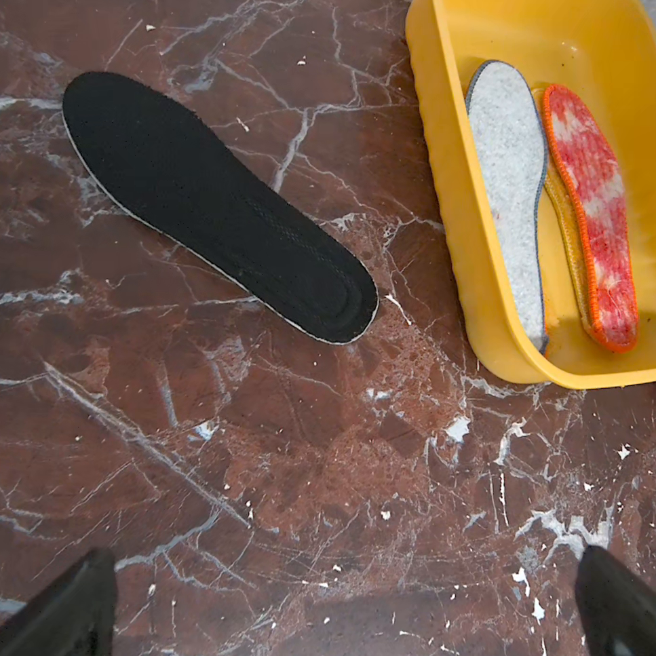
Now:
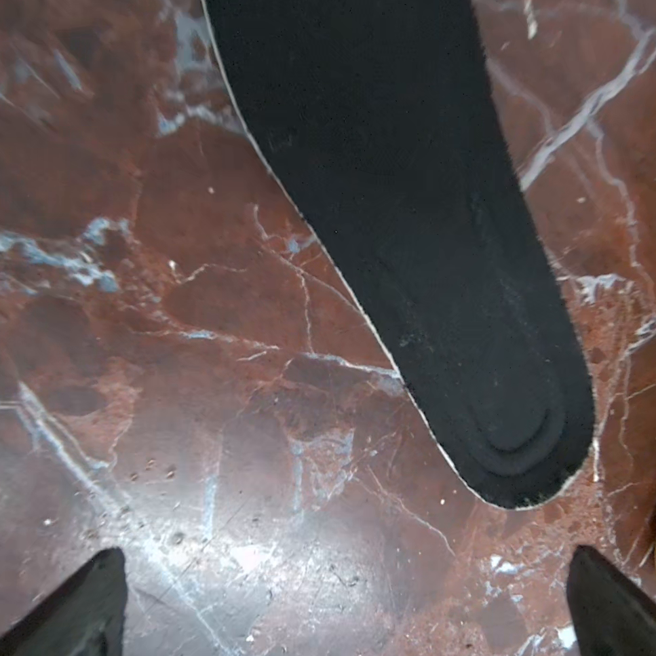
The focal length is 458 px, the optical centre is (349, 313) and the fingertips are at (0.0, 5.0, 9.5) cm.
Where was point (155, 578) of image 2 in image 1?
[151, 458]
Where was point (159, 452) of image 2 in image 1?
[130, 380]
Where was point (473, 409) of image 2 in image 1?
[301, 298]
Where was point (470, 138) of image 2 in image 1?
[233, 176]
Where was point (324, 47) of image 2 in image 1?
[148, 165]
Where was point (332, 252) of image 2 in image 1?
[189, 246]
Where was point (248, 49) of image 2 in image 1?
[114, 178]
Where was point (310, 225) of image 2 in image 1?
[173, 238]
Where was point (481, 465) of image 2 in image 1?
[322, 327]
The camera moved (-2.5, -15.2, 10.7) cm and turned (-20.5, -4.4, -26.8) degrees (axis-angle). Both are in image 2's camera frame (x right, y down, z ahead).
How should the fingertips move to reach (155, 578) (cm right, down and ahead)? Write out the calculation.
Match in image 1: (151, 458)
Lens distortion: small
With the camera's turn undone = (151, 458) rotated by (20.5, 4.4, 26.8) degrees = (188, 202)
Parallax in y = 202 - 578 = -376 px
Pixels from centre = 202 - 313 = -111 px
Depth = (focal length * move down - pixels from centre * move ahead) / parallax = (458 * (-15.2) - (-111) * 10.7) / (-376) = (-6961.6 - (-1187.7)) / (-376) = -5773.9 / (-376) = 15.4 cm
Right of the camera: about -6.5 cm
Down from the camera: about 8.4 cm
From the fingertips = (right, down, depth) - fingertips = (-6.5, 8.4, 15.4) - (0.0, 5.0, 9.5) = (-6.5, 3.4, 5.9) cm
Is that point where the fingertips would close? no
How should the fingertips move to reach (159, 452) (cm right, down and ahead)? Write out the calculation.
Match in image 1: (130, 380)
Lens distortion: small
With the camera's turn undone = (130, 380) rotated by (20.5, 4.4, 26.8) degrees = (193, 119)
Parallax in y = 119 - 452 = -333 px
Pixels from centre = 119 - 313 = -194 px
Depth = (focal length * move down - pixels from centre * move ahead) / parallax = (458 * (-15.2) - (-194) * 10.7) / (-333) = (-6961.6 - (-2075.8)) / (-333) = -4885.8 / (-333) = 14.7 cm
Right of the camera: about -6.1 cm
Down from the camera: about 4.2 cm
From the fingertips = (right, down, depth) - fingertips = (-6.1, 4.2, 14.7) - (0.0, 5.0, 9.5) = (-6.1, -0.8, 5.2) cm
Is that point where the fingertips would close? no
